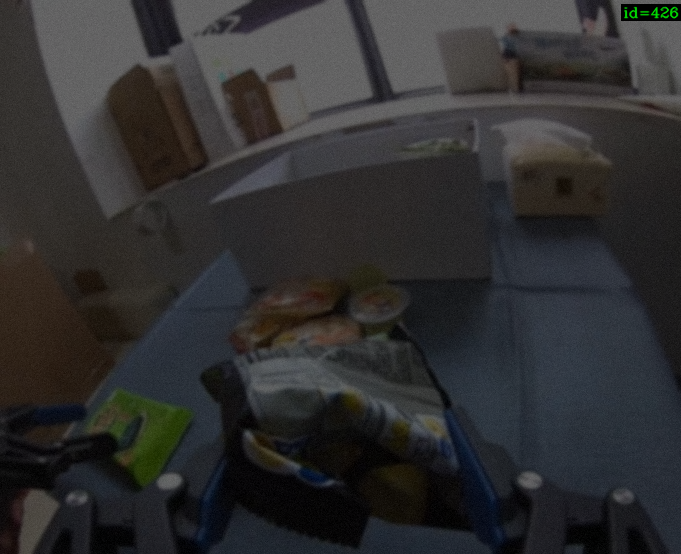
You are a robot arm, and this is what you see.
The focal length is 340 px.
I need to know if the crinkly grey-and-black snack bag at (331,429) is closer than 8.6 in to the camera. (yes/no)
Yes
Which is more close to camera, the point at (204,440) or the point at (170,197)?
The point at (204,440)
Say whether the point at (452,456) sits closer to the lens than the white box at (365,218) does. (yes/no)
Yes
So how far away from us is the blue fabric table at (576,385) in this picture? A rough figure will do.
Approx. 7 in
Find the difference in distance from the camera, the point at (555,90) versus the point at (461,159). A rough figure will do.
Approx. 13 in
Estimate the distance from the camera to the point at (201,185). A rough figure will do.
Approx. 27 in
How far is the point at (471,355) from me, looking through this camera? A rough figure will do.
Approx. 9 in
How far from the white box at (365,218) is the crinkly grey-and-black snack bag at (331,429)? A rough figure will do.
Approx. 10 in
